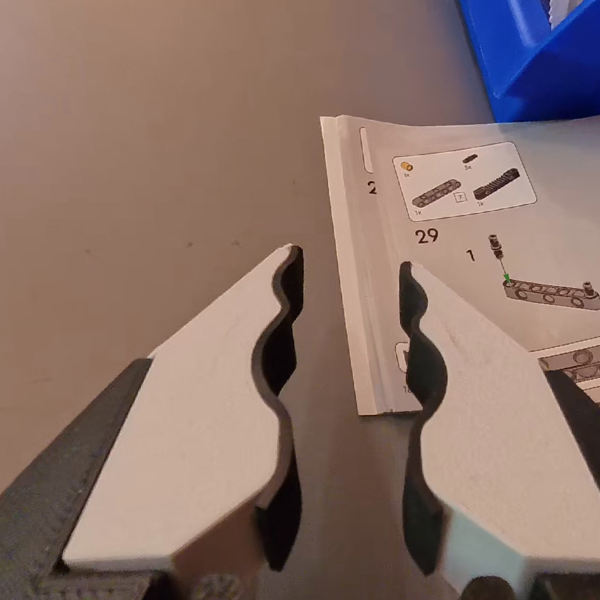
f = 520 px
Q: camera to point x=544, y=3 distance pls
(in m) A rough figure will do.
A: About 0.22m from the camera.
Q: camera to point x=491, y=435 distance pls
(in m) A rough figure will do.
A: About 0.08m from the camera.
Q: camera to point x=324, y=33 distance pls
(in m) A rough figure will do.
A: About 0.24m from the camera.
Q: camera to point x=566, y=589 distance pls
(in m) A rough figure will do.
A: About 0.06m from the camera.
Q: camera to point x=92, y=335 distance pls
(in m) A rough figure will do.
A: About 0.16m from the camera.
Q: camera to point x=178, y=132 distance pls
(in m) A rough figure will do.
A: About 0.20m from the camera.
